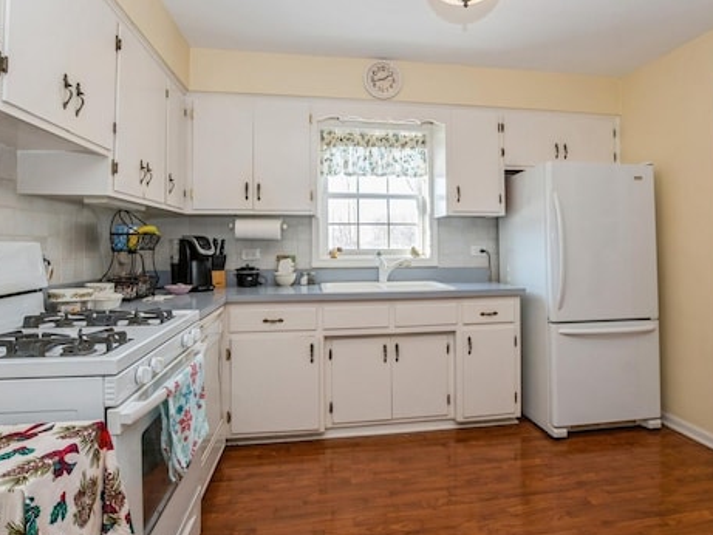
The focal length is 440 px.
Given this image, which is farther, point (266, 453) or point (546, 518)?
point (266, 453)

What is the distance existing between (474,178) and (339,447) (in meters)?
1.94

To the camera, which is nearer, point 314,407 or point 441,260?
point 314,407

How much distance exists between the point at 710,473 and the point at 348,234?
2.54 metres

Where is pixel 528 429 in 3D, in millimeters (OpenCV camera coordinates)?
(1093, 1019, 2736)

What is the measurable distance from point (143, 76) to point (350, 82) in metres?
1.29

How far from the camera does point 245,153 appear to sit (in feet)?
9.44

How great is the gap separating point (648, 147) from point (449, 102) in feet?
4.62

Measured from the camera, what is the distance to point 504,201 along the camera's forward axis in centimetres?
307

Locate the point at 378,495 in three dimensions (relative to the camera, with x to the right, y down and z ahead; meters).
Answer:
(0.11, 1.05, 2.06)

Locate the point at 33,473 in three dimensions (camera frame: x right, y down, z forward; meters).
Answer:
(-0.54, 0.34, 0.79)

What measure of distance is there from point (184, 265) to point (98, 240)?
466mm

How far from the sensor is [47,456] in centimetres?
85

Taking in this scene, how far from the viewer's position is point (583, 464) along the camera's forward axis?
2.27 meters

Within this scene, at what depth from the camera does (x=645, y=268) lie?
2.62 metres

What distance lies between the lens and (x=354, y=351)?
2.63 m

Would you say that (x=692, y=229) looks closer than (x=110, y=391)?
No

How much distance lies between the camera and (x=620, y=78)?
10.2ft

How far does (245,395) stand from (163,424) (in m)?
1.28

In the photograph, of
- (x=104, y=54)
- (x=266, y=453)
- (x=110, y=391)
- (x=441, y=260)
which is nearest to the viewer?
(x=110, y=391)

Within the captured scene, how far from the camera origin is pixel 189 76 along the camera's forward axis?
284 centimetres

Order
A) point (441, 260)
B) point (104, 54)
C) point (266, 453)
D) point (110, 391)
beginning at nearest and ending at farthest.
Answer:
1. point (110, 391)
2. point (104, 54)
3. point (266, 453)
4. point (441, 260)

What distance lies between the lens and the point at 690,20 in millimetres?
2312
